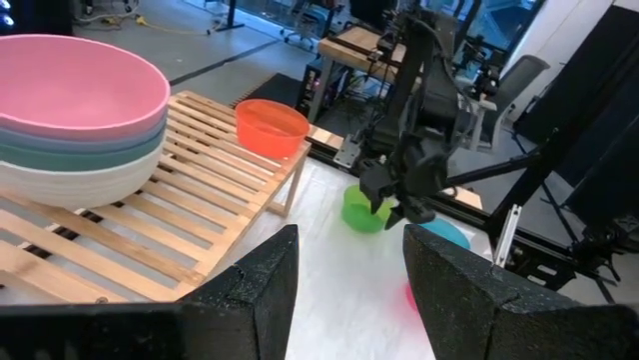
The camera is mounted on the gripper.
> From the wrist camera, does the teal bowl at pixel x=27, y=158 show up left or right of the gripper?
left
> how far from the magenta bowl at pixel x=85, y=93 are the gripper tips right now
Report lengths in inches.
13.7 inches
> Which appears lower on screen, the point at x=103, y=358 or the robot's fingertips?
the point at x=103, y=358
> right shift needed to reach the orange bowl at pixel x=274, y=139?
no
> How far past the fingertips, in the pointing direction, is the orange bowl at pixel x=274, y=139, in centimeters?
38.6 centimeters
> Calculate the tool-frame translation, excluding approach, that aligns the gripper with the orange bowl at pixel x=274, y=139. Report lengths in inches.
left: 3.3 inches, down: 1.9 inches
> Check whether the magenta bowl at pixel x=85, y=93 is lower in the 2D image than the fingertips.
no
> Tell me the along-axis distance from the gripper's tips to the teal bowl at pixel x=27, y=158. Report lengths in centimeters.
13.6 centimeters
